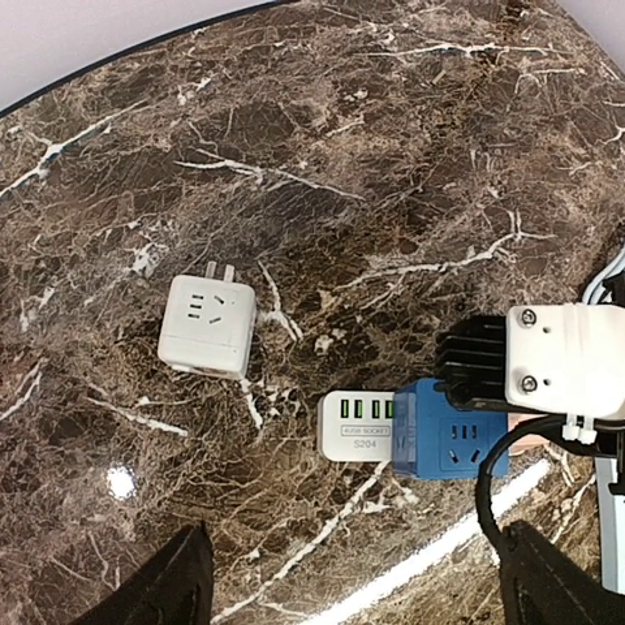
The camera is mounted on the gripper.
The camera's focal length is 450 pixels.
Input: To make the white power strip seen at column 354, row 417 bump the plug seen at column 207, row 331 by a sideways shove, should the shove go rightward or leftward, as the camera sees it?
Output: leftward
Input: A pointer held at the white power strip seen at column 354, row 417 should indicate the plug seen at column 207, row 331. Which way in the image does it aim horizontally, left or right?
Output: left
